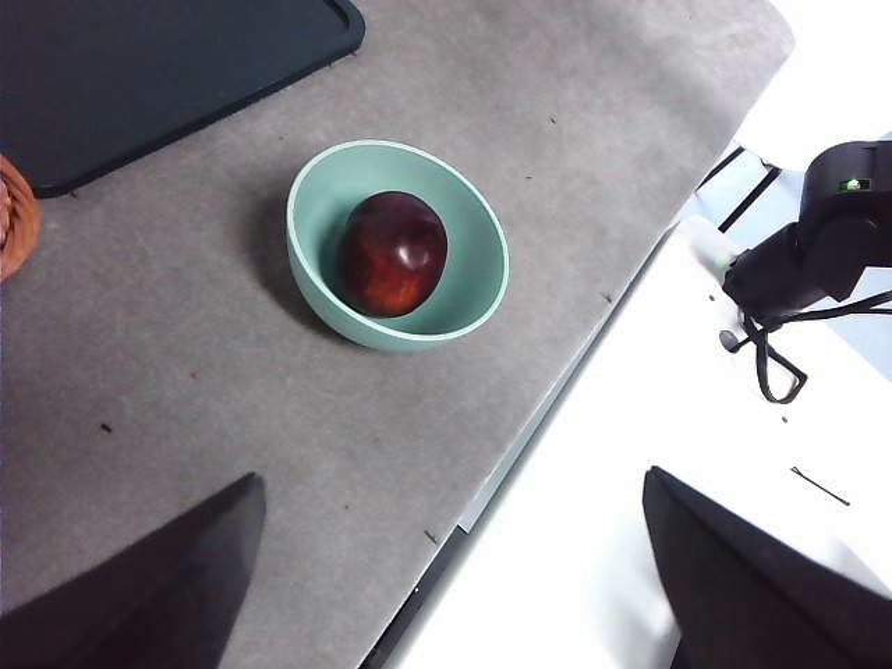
Question: To tow the basket at pixel <20, 212> further from the centre of the photo, which side of it should the rope be tied to, right or left?
Answer: left

Question: After the wrist spins the camera 180 degrees about its viewing axis, where does the basket at pixel <20, 212> appear, left or right?
Answer: right

